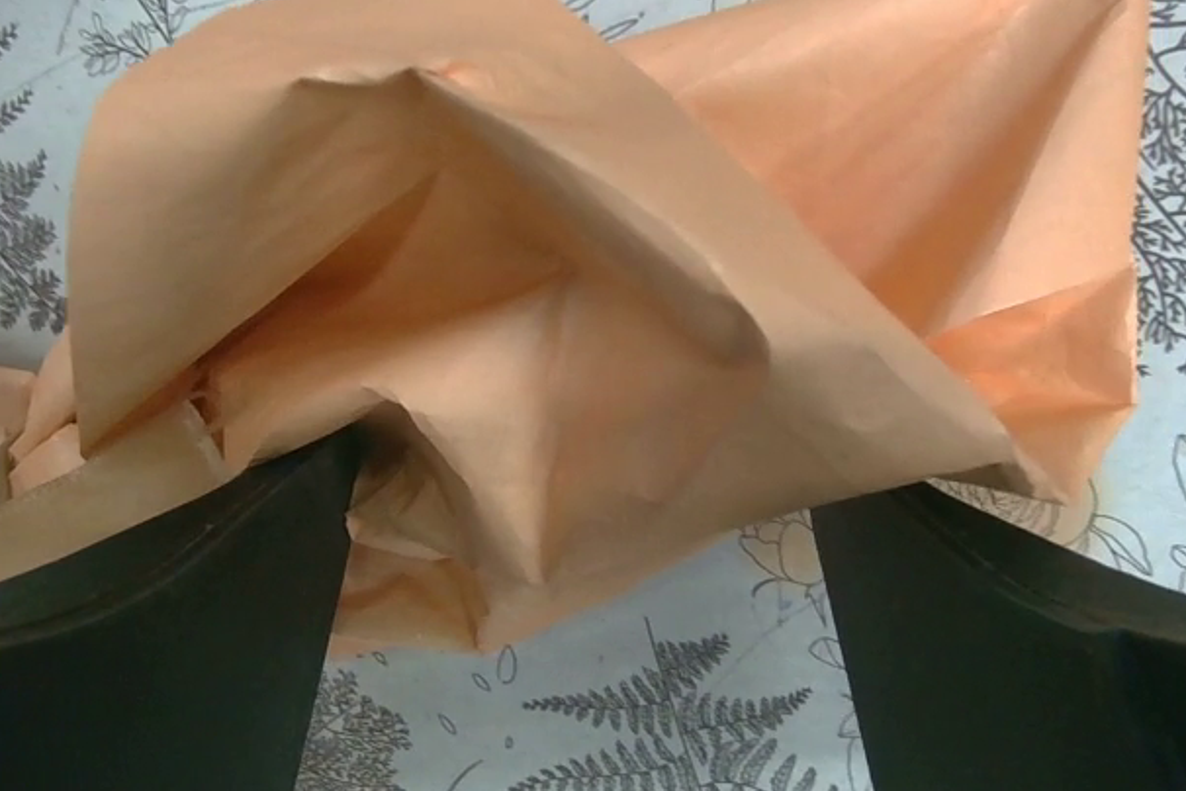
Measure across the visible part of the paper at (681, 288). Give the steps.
Real size ≈ 14.5 cm
Edge pixels: (71, 305), (1132, 276)
Size in pixels = √((1132 − 71)² + (305 − 276)²) = 1061 px
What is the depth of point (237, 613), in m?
0.098
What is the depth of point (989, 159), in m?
0.117
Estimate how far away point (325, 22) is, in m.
0.104
